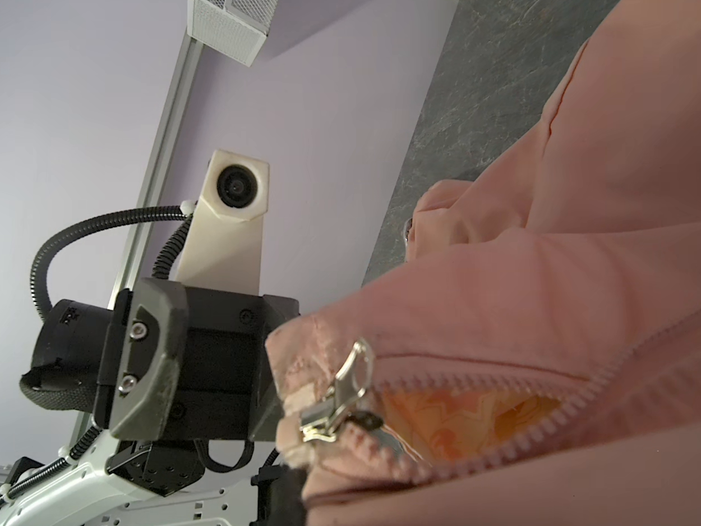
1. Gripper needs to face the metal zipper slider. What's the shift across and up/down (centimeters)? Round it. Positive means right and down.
0, -2
